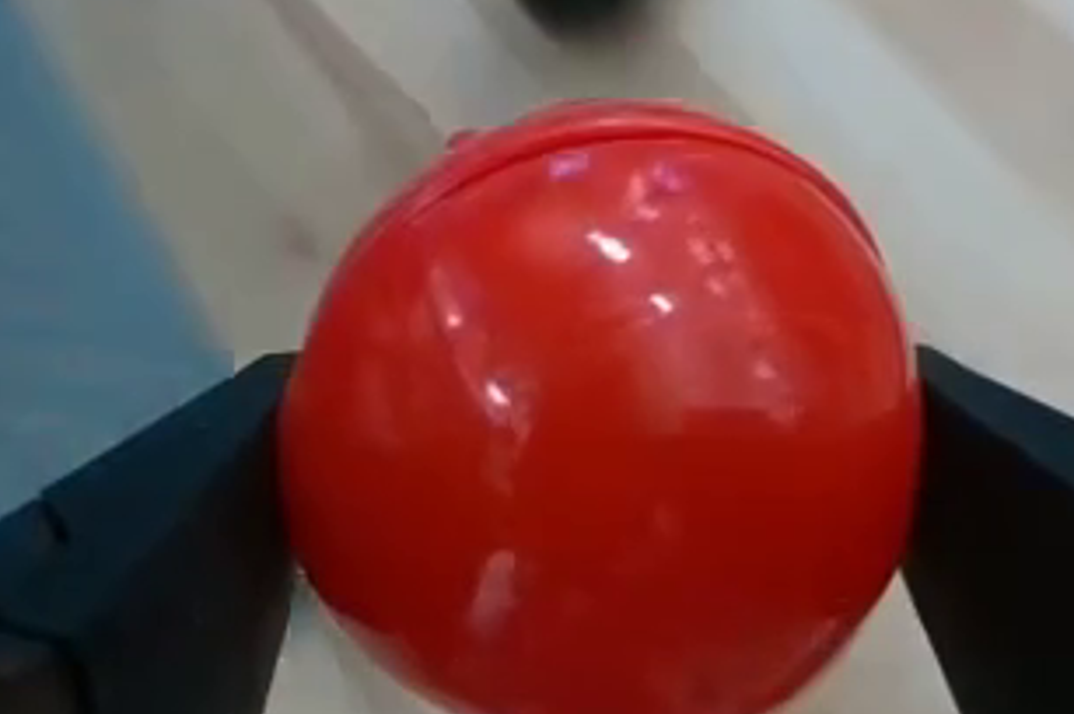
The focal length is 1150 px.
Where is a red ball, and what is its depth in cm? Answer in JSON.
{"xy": [599, 425], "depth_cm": 8.1}
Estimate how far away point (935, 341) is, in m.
0.315
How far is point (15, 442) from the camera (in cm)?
22.4
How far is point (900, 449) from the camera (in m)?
0.089
